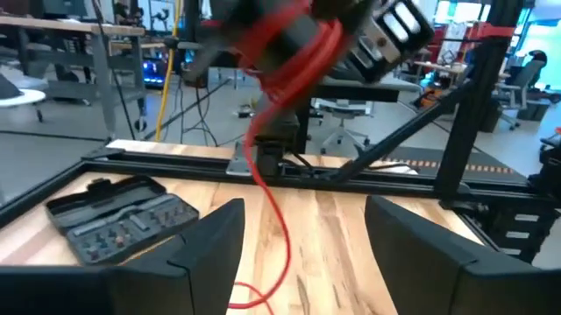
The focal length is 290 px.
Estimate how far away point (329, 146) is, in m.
2.907
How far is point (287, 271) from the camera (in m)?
0.370
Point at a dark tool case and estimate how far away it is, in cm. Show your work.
Location: (114, 219)
Edges: (69, 240), (165, 190)
Size in pixels = √((165 - 69)² + (240 - 190)²) = 108 px
Real size ≈ 16.0 cm
Depth = focal length × real size / size in pixels = 290 × 16.0 / 108 = 43.0 cm
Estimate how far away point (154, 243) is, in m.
0.393
